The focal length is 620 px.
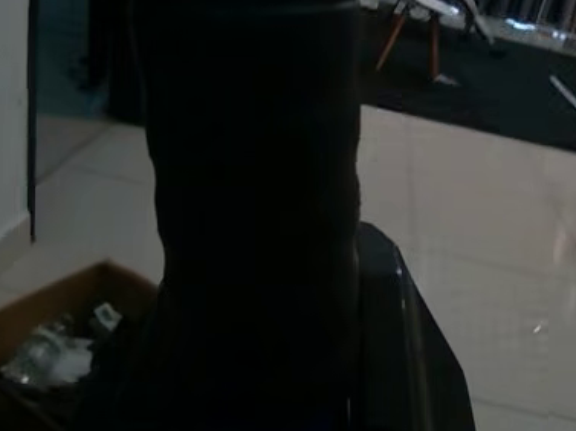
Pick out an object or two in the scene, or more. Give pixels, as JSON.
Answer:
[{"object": "thick black handle", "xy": [246, 103]}]

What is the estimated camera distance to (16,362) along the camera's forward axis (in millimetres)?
864

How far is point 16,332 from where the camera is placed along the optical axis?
0.922m

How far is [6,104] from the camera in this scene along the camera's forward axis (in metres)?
1.112

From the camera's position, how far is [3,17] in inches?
40.66

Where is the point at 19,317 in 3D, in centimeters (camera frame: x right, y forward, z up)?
(-37.2, 91.8, -13.8)

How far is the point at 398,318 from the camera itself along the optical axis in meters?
0.074

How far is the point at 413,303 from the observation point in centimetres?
7.8

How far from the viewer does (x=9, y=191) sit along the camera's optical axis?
46.98 inches

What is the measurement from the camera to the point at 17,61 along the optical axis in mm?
1107
